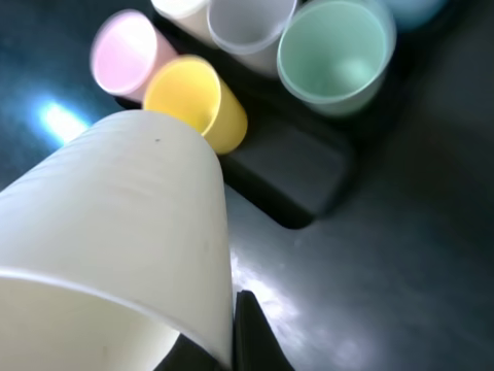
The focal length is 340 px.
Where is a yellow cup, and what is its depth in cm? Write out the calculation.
Pixel: (188, 94)
Edge pixels: (156, 73), (246, 127)
Size in pixels = sqrt((246 - 156)**2 + (127 - 73)**2) = 105 px
Real size ~ 9.5 cm
Distance = focal length * real size / size in pixels = 340 * 9.5 / 105 = 30.8 cm
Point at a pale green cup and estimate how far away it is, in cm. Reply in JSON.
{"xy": [337, 45], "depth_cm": 25.7}
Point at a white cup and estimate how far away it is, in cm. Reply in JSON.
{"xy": [26, 266], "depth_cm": 5.7}
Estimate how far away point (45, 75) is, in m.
0.468
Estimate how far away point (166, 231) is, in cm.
7.8
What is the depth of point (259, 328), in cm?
7.5
